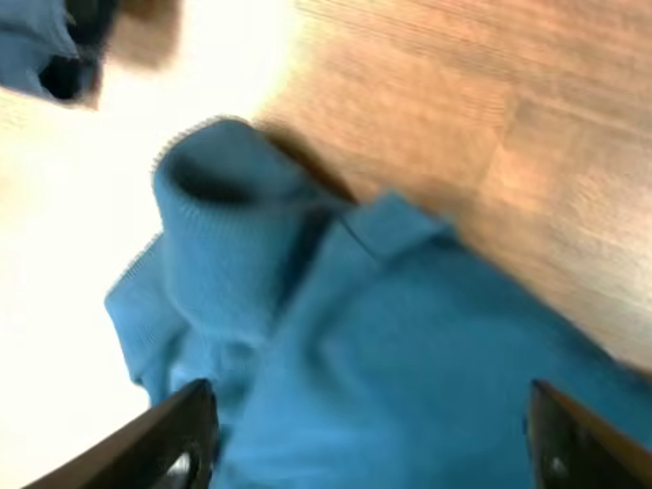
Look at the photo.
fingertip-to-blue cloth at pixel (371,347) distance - 7.7 cm
